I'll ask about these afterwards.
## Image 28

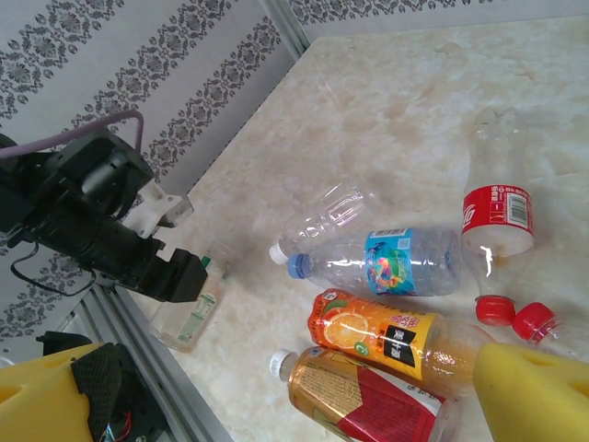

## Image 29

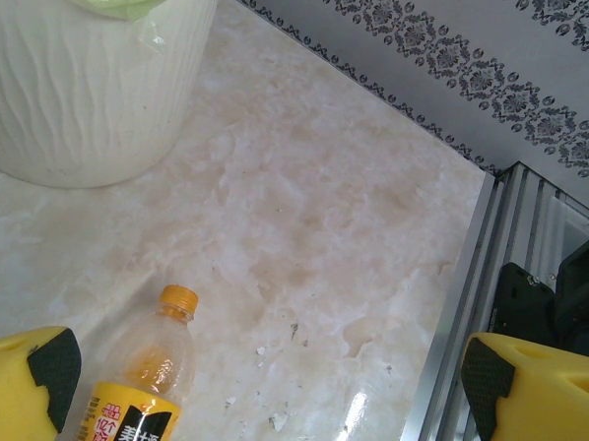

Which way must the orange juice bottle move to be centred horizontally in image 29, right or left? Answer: right
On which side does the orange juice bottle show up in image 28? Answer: right
